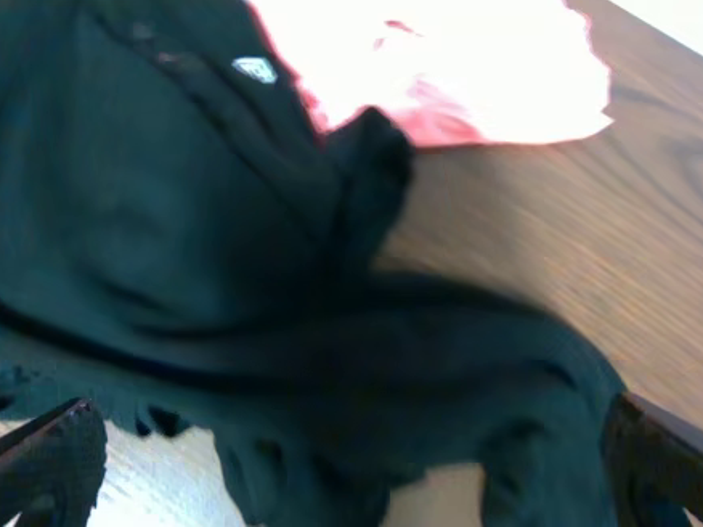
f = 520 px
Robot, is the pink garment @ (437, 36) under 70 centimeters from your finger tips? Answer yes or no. yes
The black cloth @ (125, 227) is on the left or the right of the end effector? left
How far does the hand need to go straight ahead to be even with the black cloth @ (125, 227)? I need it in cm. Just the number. 12.2
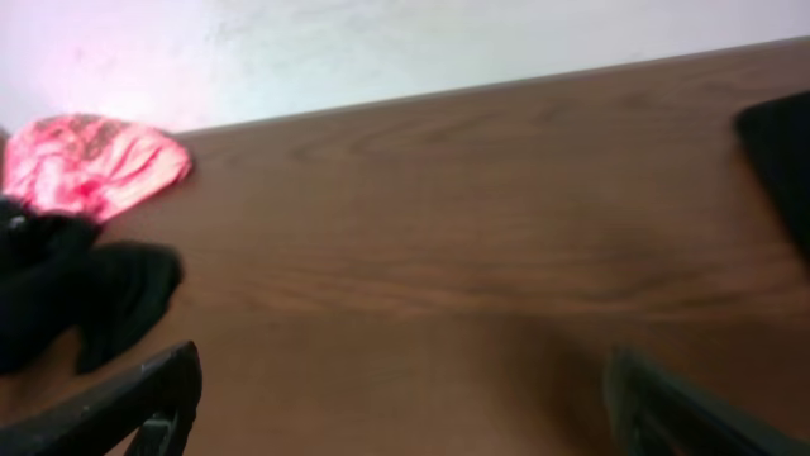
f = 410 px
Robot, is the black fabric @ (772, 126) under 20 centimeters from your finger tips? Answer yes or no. no
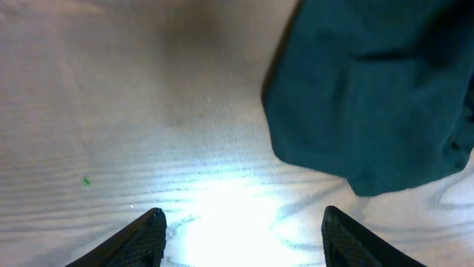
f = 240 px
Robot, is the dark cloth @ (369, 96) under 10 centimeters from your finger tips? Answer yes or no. no
